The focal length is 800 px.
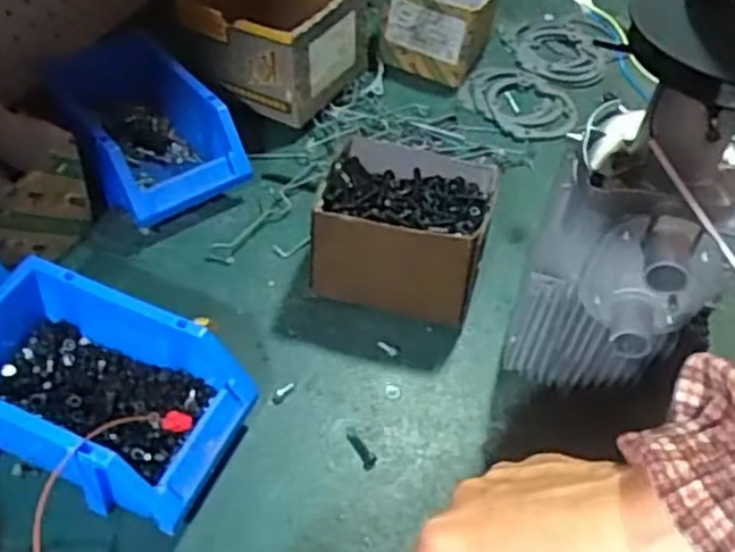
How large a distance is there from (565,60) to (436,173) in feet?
1.21

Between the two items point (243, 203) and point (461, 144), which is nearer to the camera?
point (243, 203)

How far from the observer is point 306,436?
58.2 cm

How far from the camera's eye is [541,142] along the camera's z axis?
830 millimetres

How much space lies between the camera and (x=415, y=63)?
89.7 centimetres

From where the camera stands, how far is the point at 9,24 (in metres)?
0.73

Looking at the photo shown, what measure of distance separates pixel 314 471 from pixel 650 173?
300mm

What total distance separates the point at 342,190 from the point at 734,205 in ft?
1.00

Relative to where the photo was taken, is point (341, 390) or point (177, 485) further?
point (341, 390)

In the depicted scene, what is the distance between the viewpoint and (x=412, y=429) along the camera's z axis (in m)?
0.59

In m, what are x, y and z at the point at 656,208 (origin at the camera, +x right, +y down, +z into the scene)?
(0.161, -0.038, 0.444)

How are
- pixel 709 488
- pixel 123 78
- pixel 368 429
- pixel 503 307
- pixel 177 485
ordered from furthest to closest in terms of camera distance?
1. pixel 123 78
2. pixel 503 307
3. pixel 368 429
4. pixel 177 485
5. pixel 709 488

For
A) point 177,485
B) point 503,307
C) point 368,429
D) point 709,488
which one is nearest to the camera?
point 709,488

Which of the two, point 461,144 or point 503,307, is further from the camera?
point 461,144

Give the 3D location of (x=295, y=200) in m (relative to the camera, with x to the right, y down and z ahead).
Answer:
(-0.066, -0.070, 0.739)

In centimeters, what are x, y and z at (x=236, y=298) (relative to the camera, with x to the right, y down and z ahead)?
(-10.7, 1.8, 65.9)

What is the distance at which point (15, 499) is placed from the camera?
0.53 m

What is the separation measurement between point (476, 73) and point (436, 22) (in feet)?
0.29

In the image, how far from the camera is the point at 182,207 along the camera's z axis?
0.69 meters

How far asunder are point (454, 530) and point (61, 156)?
1.478ft

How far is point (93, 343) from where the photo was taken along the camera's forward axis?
58.6cm

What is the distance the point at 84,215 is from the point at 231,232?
12.2 cm

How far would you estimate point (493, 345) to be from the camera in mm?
653
